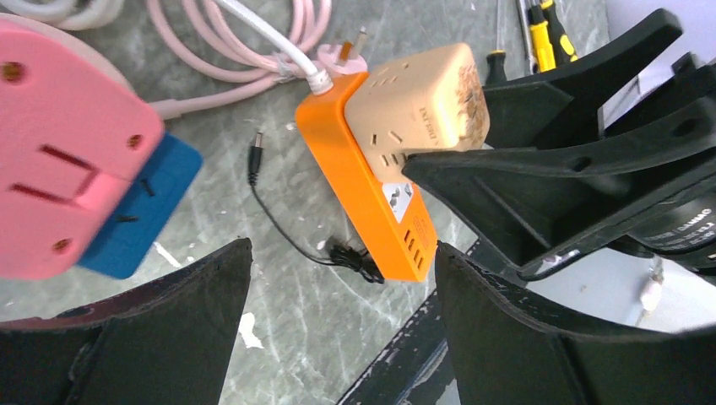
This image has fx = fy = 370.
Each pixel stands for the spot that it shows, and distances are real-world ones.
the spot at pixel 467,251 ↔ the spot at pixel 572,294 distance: 29 centimeters.
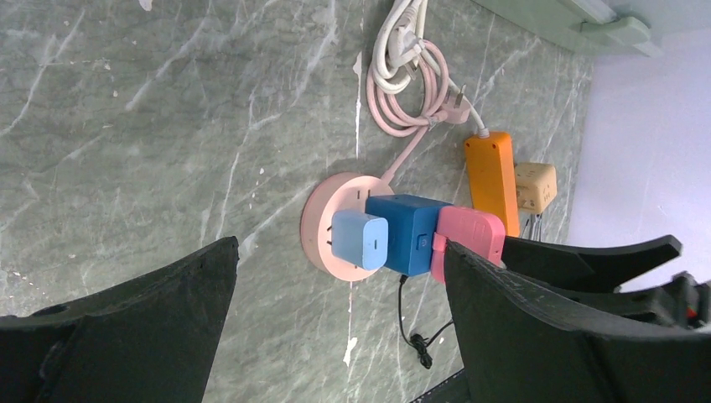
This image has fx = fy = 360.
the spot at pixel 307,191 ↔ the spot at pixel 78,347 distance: 27 centimeters.
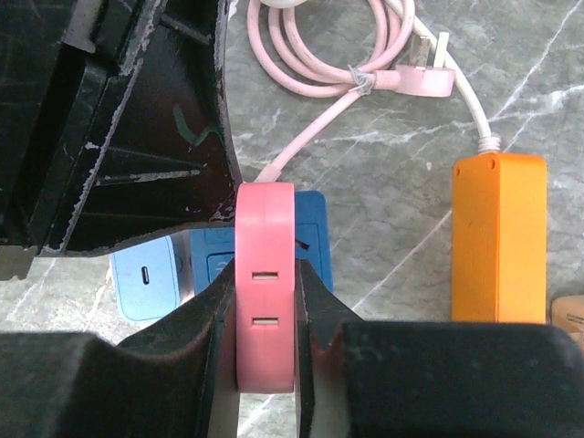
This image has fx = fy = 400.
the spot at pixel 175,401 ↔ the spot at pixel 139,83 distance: 7 centimeters.
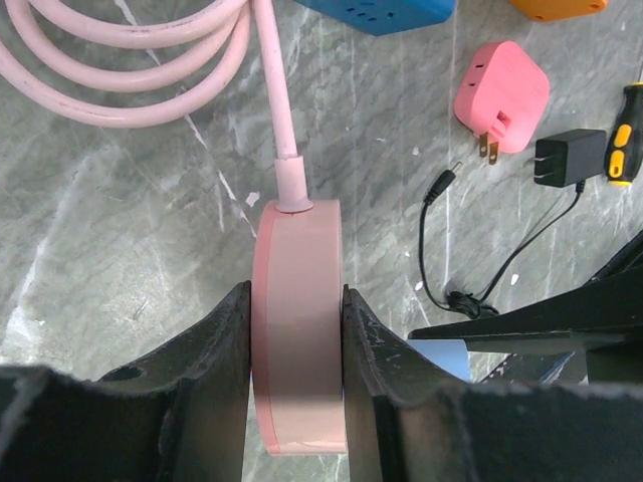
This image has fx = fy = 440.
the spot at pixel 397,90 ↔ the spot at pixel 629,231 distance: 33 centimeters.
